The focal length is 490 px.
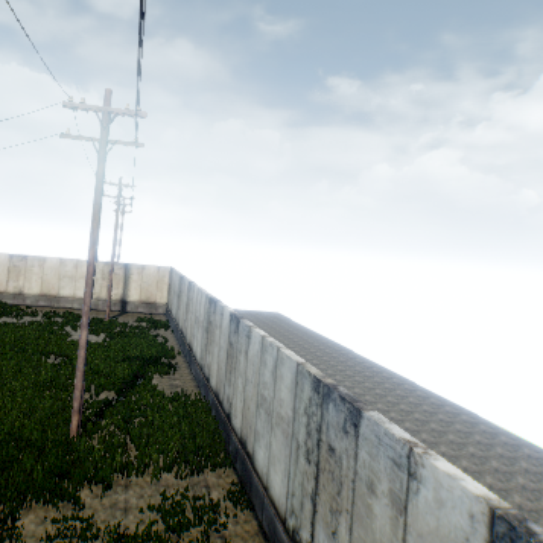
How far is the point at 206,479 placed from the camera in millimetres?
12616

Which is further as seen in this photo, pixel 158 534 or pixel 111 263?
pixel 111 263

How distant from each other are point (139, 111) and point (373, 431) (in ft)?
34.1

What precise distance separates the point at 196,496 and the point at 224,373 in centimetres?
437

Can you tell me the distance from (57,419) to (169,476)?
432 cm

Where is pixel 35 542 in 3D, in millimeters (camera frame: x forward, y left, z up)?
(9188, 4473, -5046)

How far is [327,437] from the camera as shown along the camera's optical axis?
26.1 ft

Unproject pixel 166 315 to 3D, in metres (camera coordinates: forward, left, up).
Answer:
(35.92, 7.98, -3.20)

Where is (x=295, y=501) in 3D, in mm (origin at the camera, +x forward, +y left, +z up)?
(9075, -335, -3948)

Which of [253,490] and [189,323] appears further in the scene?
[189,323]

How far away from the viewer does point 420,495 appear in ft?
18.6

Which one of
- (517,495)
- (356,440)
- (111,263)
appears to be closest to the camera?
(356,440)

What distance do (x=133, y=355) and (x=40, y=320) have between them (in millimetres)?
10354

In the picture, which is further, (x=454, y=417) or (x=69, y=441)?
(x=454, y=417)

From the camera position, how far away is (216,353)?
55.1 ft

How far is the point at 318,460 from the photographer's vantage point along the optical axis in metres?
8.24

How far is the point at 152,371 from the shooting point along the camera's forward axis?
68.4ft

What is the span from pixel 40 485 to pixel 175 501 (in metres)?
3.04

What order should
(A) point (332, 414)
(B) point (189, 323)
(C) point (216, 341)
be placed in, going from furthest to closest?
(B) point (189, 323) → (C) point (216, 341) → (A) point (332, 414)

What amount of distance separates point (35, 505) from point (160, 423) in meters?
4.71

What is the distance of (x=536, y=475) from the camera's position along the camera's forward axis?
16.0 m

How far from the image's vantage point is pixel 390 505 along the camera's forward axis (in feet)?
20.4

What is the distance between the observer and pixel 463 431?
62.9ft
